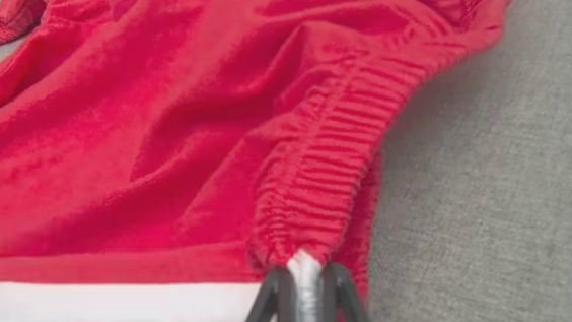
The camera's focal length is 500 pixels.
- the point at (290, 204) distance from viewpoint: 10.9 cm
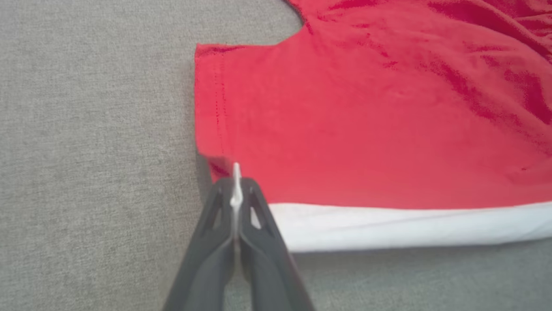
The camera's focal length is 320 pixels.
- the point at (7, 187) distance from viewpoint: 14.4 cm
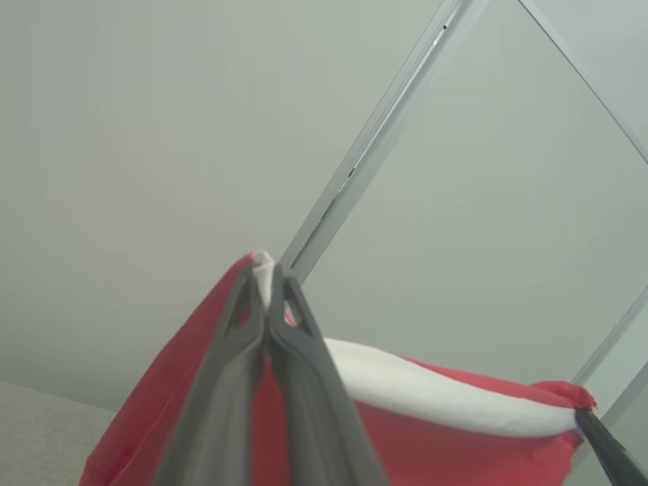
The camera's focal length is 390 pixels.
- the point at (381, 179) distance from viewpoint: 78.9 cm
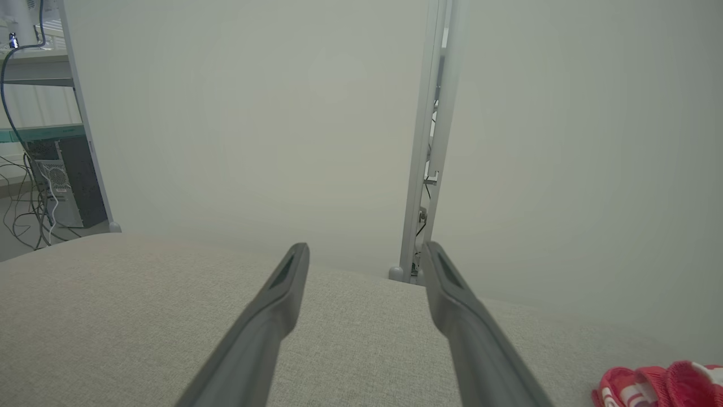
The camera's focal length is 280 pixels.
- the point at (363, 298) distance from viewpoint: 38.6 cm
